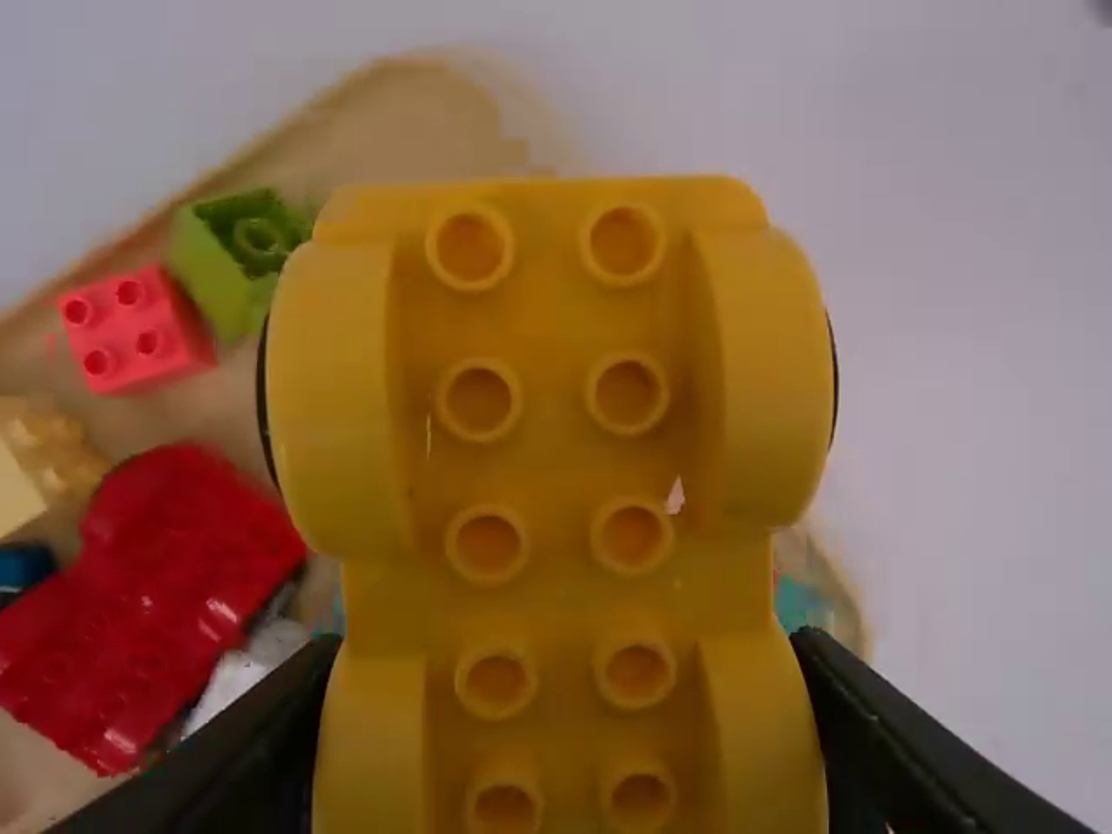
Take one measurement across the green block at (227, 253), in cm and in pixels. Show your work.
Real size ≈ 4.1 cm
Edges: (200, 306), (261, 189)
Size in pixels = √((261 - 200)² + (306 - 189)²) = 132 px
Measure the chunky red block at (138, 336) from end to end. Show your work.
Real size ≈ 3.4 cm
Edges: (119, 275), (152, 381)
Size in pixels = √((152 - 119)² + (381 - 275)²) = 111 px
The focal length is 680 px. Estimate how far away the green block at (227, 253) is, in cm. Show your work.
Distance = focal length × real size / size in pixels = 680 × 4.1 / 132 = 21.1 cm
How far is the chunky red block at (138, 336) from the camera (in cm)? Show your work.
Distance = focal length × real size / size in pixels = 680 × 3.4 / 111 = 20.8 cm
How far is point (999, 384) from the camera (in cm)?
24.6
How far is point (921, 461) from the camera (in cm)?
24.3
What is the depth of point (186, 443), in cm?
22.5
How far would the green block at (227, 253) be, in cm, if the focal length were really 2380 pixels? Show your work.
Distance = focal length × real size / size in pixels = 2380 × 4.1 / 132 = 73.9 cm
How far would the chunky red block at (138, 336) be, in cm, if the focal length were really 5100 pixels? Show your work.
Distance = focal length × real size / size in pixels = 5100 × 3.4 / 111 = 156.2 cm
